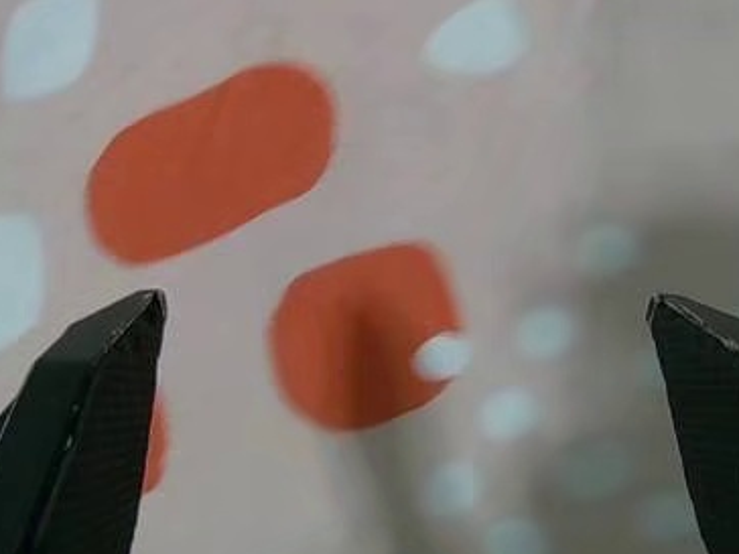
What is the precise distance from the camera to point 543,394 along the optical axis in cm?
16.0

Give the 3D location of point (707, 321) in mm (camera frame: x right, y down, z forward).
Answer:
(41, 5, 101)

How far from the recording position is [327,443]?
0.560ft

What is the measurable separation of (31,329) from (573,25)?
0.14 m

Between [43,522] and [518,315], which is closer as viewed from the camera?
[43,522]

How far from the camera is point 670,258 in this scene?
154 millimetres

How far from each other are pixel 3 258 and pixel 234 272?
0.06 meters

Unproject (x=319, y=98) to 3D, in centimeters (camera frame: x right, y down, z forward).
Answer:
(-1.1, -3.9, 17.6)

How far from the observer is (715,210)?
15.2 cm

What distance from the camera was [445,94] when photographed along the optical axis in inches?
6.64

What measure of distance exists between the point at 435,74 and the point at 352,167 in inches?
1.03

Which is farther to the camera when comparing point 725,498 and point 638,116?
point 638,116

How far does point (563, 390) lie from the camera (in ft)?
0.52

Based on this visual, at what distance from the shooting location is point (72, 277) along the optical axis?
0.608 feet

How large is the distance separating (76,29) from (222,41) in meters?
0.04

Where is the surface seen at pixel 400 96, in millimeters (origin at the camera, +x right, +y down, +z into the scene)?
(7, -38, 172)

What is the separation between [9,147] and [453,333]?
0.12 meters

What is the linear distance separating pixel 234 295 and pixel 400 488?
0.05 m

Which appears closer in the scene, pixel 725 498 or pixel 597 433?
pixel 725 498

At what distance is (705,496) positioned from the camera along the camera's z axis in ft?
0.33

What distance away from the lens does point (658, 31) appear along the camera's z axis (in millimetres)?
157
